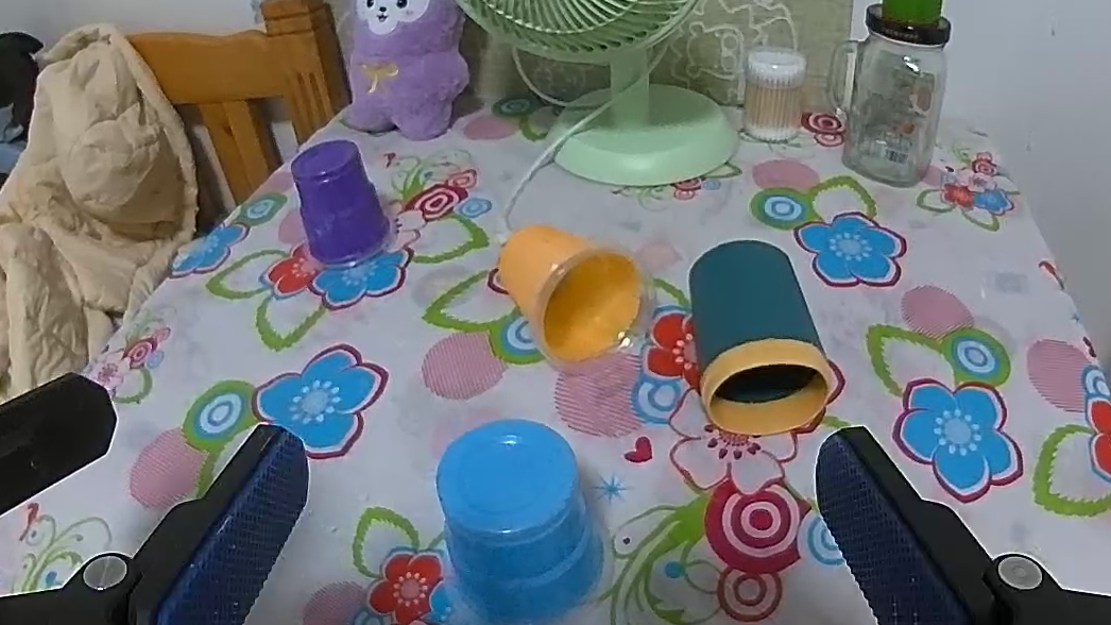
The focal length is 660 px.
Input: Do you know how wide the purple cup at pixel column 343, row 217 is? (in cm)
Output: 6cm.
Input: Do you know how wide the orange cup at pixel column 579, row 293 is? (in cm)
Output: 7cm.
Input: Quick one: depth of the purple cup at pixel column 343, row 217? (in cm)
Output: 46cm.
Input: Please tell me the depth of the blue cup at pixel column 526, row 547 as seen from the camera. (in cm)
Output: 22cm.
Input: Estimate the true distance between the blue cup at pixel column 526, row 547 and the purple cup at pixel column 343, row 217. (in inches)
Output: 12in.
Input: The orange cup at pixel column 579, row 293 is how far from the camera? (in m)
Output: 0.40m.
